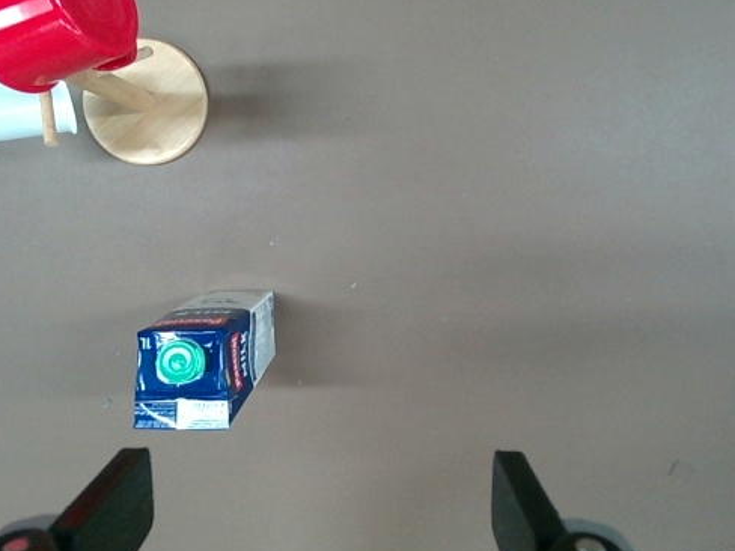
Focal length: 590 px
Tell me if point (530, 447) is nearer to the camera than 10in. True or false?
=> False
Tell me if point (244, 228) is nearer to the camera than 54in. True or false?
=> True
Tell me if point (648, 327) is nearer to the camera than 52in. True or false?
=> True
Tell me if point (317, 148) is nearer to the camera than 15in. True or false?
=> False
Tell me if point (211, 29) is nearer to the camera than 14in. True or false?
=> False
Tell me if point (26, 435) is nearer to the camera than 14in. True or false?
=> False
